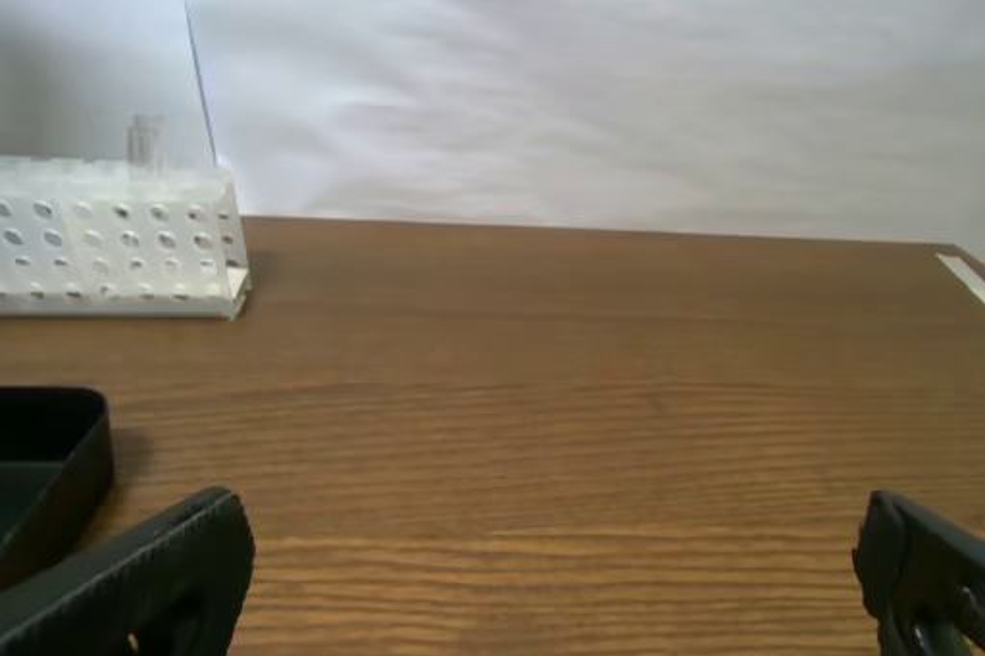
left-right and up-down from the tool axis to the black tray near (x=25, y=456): left 27.0 cm, down 13.1 cm
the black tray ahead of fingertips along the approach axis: 17.1 cm
